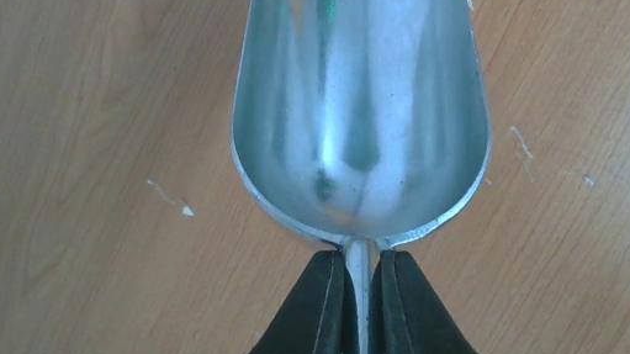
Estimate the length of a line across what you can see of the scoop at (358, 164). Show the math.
Physical size ~ 5.3 cm
Endpoints: (237, 164), (486, 164)
Size in pixels = 486 - 237 = 249 px
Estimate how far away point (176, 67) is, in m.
0.310
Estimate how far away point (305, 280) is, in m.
0.077
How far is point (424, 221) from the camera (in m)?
0.100
